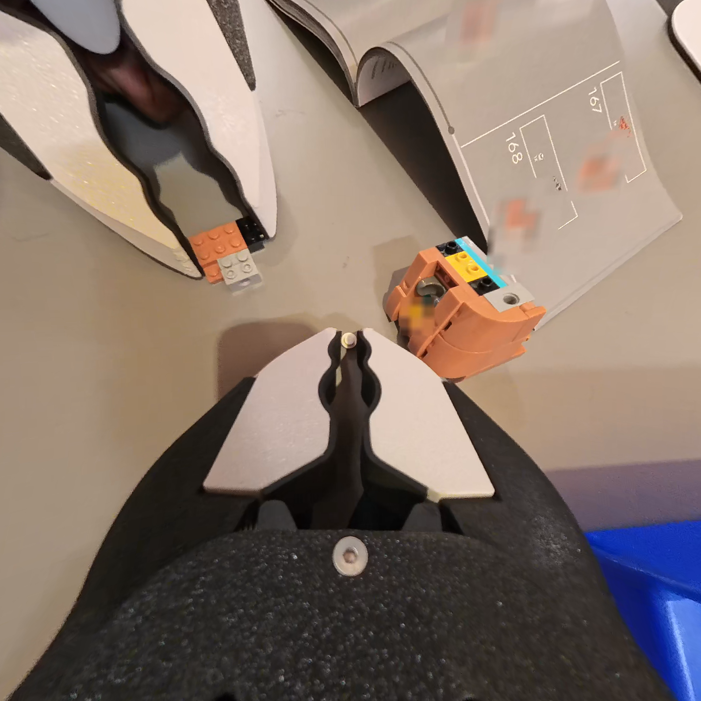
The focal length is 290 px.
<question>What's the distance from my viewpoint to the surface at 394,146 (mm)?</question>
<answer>173 mm from the camera.</answer>
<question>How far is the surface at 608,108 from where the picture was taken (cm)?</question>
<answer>16.1 cm, roughly.</answer>
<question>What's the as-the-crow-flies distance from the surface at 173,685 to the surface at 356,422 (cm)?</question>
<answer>Roughly 10.8 cm.</answer>
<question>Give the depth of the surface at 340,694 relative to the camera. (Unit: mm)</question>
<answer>Somewhere near 37 mm.</answer>
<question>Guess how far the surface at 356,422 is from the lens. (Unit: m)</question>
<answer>About 0.142 m.</answer>
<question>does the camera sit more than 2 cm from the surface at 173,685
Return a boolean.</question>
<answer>true</answer>
